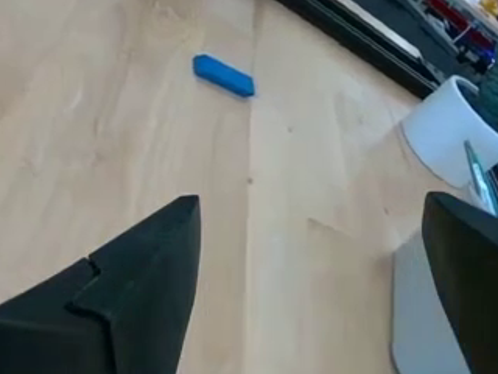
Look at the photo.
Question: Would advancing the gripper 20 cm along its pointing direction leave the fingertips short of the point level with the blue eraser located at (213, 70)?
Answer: yes

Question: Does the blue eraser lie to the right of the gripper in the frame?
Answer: no

